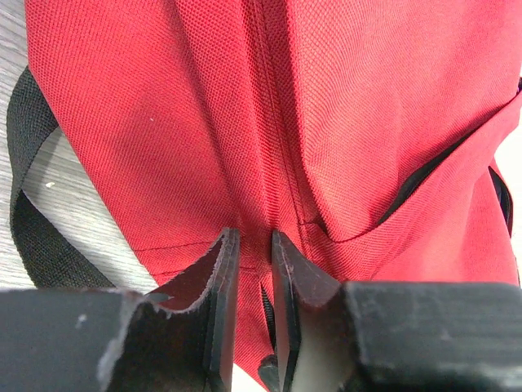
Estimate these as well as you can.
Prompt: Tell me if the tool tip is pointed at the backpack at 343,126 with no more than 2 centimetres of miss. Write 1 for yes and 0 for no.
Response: 0

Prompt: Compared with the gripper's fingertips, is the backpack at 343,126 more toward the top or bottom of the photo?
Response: top

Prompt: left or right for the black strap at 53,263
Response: left

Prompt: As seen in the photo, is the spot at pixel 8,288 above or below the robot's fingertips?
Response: below

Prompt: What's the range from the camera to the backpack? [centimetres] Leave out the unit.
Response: 13.9

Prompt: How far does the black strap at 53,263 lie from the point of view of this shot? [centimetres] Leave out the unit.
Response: 14.7

